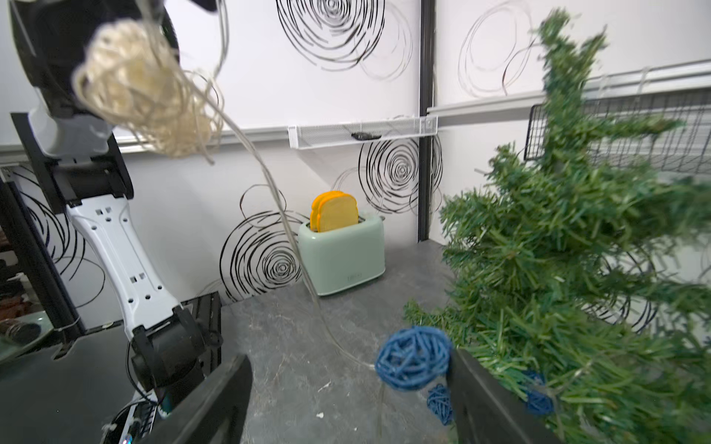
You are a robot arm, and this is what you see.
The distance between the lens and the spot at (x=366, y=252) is 0.640 metres.
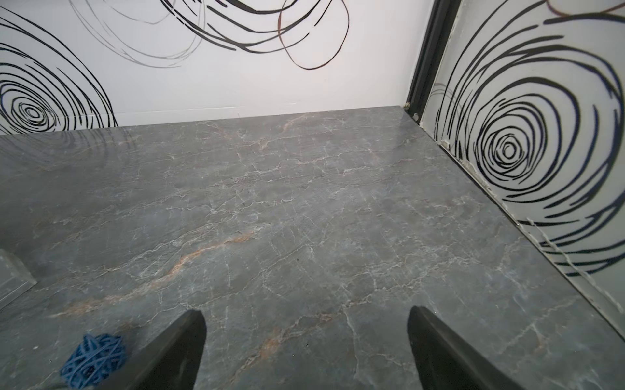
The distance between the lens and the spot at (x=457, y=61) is 0.364 metres.
